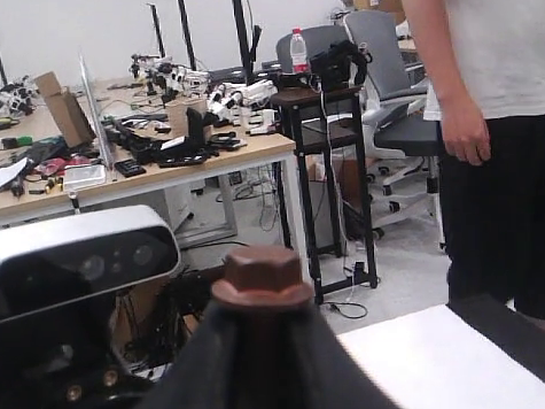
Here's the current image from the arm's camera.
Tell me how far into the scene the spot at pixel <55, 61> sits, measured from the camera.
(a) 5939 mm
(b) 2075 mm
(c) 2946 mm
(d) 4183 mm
d
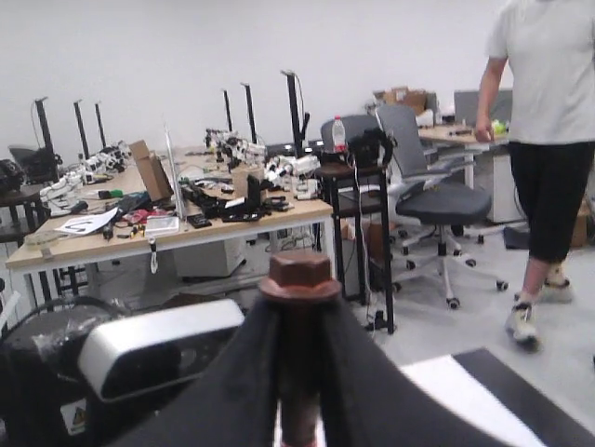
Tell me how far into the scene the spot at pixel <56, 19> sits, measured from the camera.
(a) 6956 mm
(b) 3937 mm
b
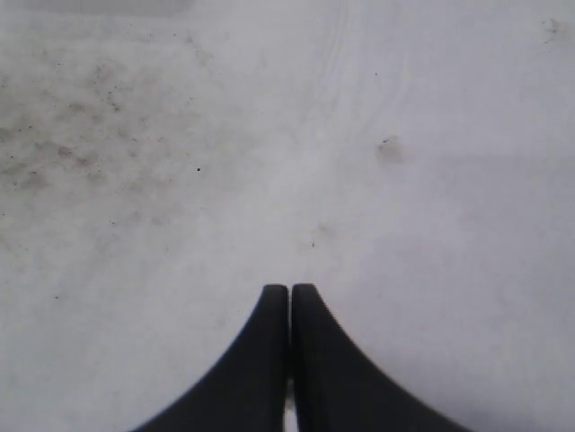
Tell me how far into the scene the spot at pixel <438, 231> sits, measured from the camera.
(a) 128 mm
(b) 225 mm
b
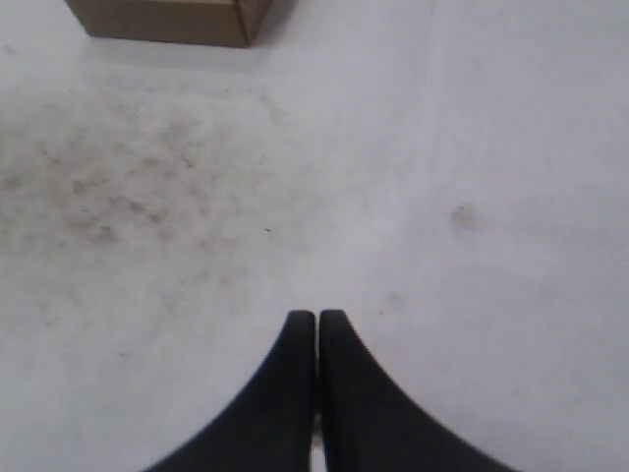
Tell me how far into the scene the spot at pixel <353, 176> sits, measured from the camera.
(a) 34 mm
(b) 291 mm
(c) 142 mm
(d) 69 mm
b
